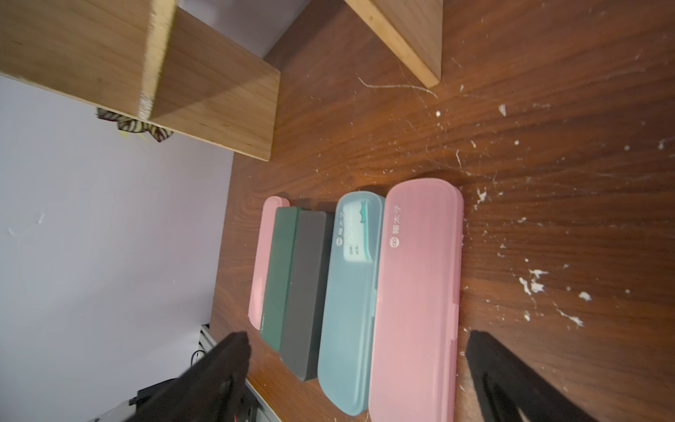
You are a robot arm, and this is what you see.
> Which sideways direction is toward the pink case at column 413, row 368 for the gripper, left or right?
Right
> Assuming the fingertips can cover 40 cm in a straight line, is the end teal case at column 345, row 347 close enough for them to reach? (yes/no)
Yes
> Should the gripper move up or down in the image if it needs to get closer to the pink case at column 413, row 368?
Down
